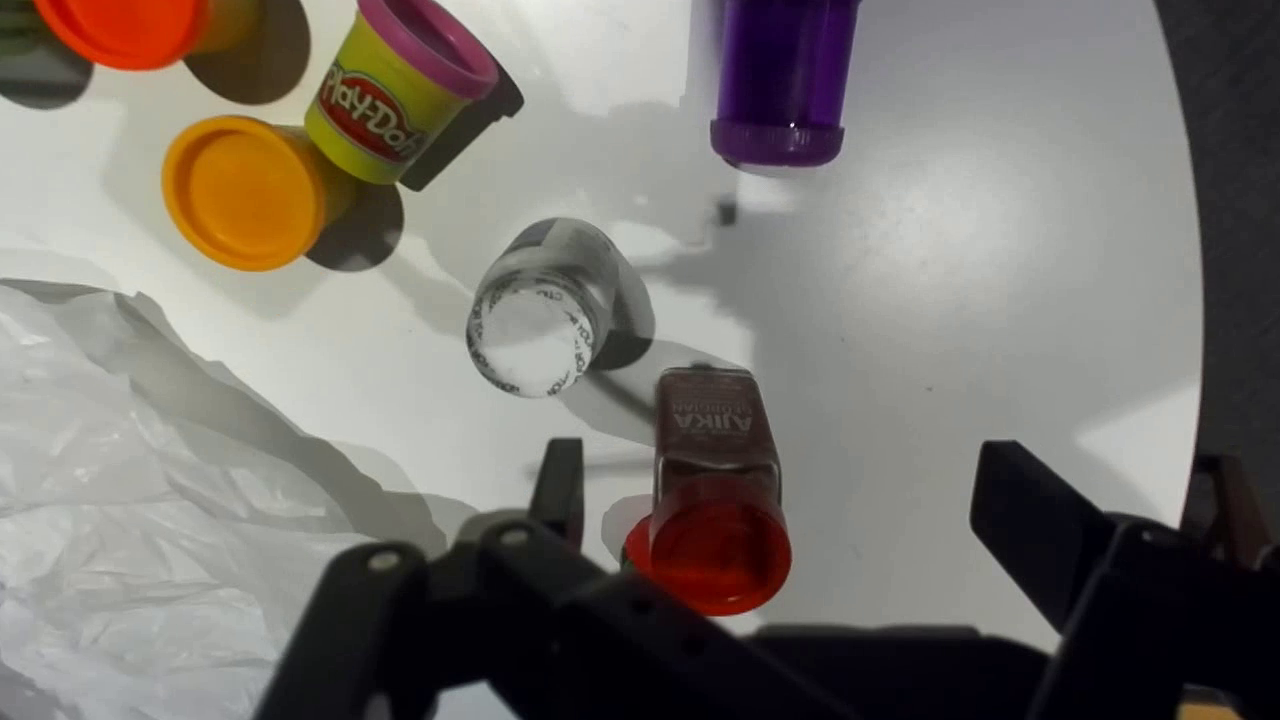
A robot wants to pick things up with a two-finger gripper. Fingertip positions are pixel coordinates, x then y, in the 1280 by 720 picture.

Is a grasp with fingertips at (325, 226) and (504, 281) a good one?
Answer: No

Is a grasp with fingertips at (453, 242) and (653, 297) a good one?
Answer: Yes

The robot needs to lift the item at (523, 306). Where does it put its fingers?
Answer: [[459, 262], [625, 348]]

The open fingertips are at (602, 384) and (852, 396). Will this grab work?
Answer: No

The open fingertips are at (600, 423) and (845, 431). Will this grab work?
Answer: No

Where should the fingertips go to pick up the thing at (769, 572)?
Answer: [[621, 511], [815, 496]]

